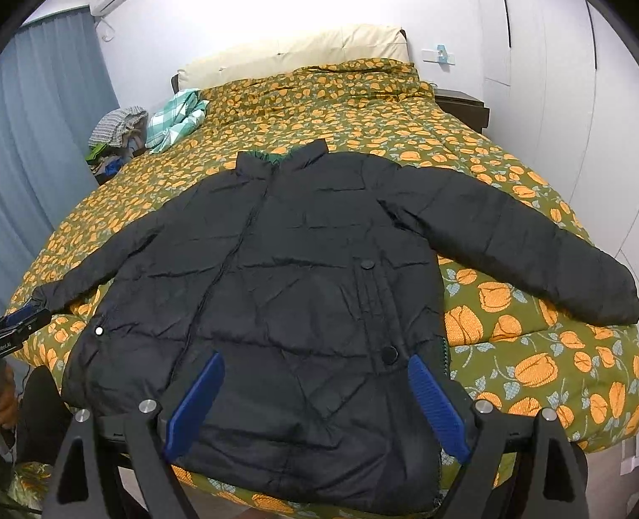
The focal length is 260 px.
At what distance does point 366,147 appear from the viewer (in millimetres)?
632

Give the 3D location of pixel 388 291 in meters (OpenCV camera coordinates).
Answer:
(0.068, 0.031, 0.251)

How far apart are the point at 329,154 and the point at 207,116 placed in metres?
1.295

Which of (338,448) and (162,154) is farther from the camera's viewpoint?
(162,154)

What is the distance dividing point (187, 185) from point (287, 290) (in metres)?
0.572

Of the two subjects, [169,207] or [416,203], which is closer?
[416,203]

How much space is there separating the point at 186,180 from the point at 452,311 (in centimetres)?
75.9

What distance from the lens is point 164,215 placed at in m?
0.492

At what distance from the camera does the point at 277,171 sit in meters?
0.528

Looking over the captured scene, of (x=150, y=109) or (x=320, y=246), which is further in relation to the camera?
(x=150, y=109)

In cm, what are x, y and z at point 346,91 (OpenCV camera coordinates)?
(14.1, -85.8, 112.2)

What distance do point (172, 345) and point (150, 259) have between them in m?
0.231

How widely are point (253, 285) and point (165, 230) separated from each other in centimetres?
29.0

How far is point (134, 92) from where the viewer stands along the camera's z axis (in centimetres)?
156.0

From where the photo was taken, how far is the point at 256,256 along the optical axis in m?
0.332

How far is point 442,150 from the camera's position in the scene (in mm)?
560

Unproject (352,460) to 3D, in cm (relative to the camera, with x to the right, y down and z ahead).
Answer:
(2.4, 14.2, 14.3)

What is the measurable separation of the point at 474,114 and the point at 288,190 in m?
1.465

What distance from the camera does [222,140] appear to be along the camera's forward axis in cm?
98.8

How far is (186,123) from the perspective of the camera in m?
1.294

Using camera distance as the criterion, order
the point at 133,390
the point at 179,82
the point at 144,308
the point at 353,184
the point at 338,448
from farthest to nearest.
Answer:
1. the point at 179,82
2. the point at 353,184
3. the point at 144,308
4. the point at 133,390
5. the point at 338,448

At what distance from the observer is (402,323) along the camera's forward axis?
0.217m

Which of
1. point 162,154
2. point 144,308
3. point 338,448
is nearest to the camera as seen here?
point 338,448
